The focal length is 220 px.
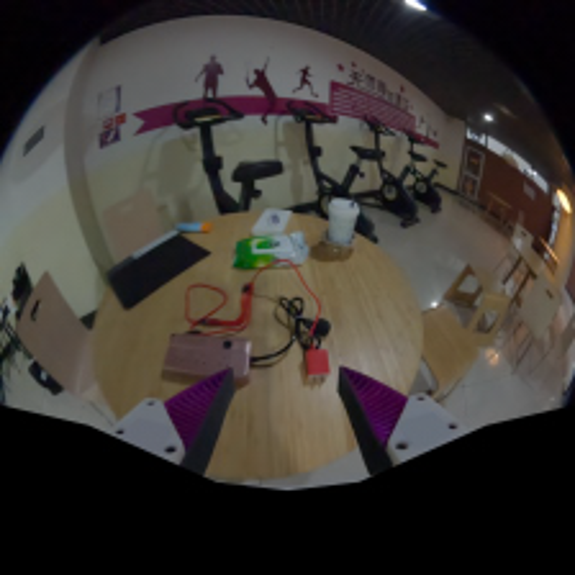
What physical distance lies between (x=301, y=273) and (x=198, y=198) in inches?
71.63

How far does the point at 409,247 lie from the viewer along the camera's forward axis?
7.816ft

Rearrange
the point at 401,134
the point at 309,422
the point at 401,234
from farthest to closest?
the point at 401,134, the point at 401,234, the point at 309,422

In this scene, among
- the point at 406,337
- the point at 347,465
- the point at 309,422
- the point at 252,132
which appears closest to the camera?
the point at 309,422

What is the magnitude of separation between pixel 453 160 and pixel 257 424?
745.4 cm

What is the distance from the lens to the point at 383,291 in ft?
1.801

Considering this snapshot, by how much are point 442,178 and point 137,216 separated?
7.273 m

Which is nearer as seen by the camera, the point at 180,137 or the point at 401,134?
the point at 180,137

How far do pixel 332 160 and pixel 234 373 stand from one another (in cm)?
302.6

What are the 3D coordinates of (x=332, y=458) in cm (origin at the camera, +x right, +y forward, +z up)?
(6.8, 26.1, -26.1)

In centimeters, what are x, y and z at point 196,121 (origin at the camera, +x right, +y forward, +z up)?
(-62.3, 111.7, 112.4)

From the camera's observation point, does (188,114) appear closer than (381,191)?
Yes

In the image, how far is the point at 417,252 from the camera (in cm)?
230.1

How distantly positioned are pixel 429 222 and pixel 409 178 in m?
1.524

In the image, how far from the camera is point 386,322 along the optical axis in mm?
472

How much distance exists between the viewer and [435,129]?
3.685 metres

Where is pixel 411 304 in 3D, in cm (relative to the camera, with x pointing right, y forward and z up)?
(31.9, 51.4, -4.5)

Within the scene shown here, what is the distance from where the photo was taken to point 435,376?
2.257 feet

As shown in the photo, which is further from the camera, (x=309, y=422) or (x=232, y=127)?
(x=232, y=127)

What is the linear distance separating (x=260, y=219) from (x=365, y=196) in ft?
10.601

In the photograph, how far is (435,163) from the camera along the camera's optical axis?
2991 millimetres

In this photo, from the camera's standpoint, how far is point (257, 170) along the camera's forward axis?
41.45 inches

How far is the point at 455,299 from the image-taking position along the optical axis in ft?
5.190
